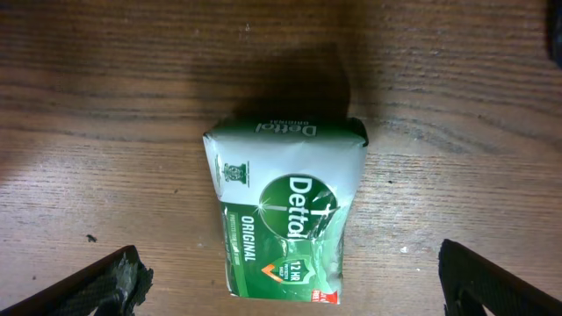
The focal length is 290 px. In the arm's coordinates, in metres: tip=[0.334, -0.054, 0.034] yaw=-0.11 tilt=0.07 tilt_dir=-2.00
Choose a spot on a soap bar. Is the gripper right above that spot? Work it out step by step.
Soap bar: pixel (287, 163)
Where the gripper would land: (278, 235)
Error right in the picture ~ 0.003 m
Error up in the picture ~ 0.029 m
Picture right, in the arm's axes = (cos(yaw), sin(yaw)) = (cos(-0.11), sin(-0.11)) = (0.994, -0.110)
Picture up, in the arm's axes = (-sin(yaw), cos(yaw)) = (0.110, 0.994)
Move = error right * picture right + error up * picture up = 0.003 * (0.994, -0.110) + 0.029 * (0.110, 0.994) = (0.006, 0.028) m
Goal = tip + move = (0.334, -0.054) + (0.006, 0.028) = (0.340, -0.026) m
Length of the move = sqrt(0.006**2 + 0.028**2) = 0.029 m
Lined up (within 0.02 m)? 0.029 >= 0.02, so no
